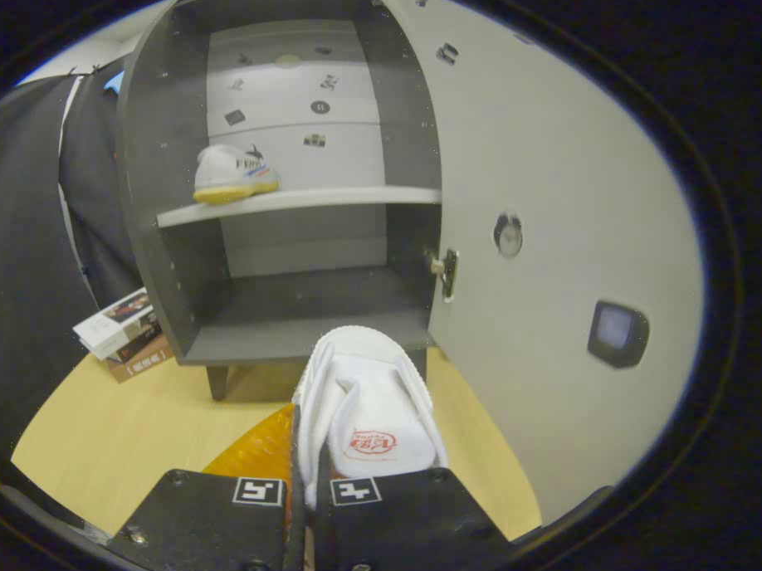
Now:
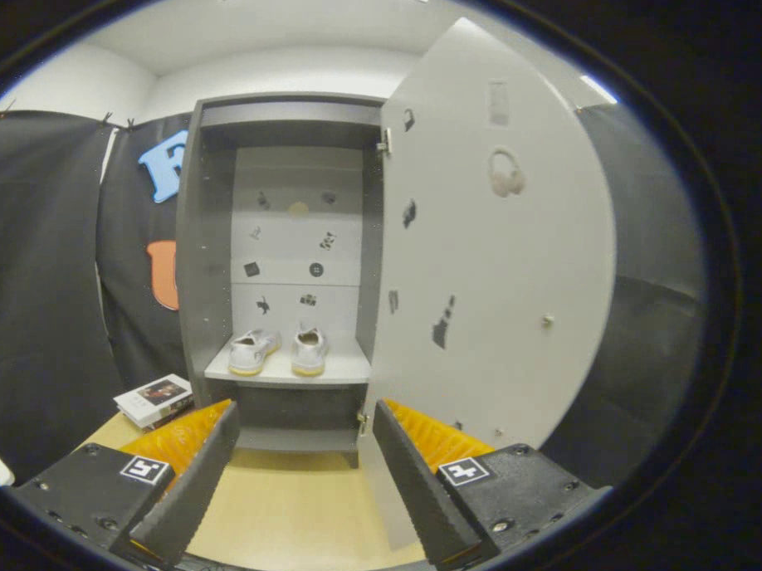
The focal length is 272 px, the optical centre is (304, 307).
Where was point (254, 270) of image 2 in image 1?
[238, 118]
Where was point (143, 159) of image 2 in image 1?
[109, 85]
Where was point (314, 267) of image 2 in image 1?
[316, 105]
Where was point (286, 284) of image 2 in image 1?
[283, 125]
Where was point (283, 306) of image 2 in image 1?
[282, 152]
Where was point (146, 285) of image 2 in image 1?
[115, 194]
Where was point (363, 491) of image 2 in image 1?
[440, 419]
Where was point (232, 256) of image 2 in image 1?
[208, 111]
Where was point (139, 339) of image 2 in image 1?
[113, 259]
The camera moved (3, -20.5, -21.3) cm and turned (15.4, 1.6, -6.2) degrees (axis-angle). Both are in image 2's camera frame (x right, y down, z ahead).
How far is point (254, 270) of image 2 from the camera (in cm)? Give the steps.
In image 1: (238, 118)
Lens distortion: too large to triangulate
Estimated depth ≈ 70.9 cm
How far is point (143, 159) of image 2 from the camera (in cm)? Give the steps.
In image 1: (109, 85)
Lens distortion: too large to triangulate
Estimated depth ≈ 89.2 cm
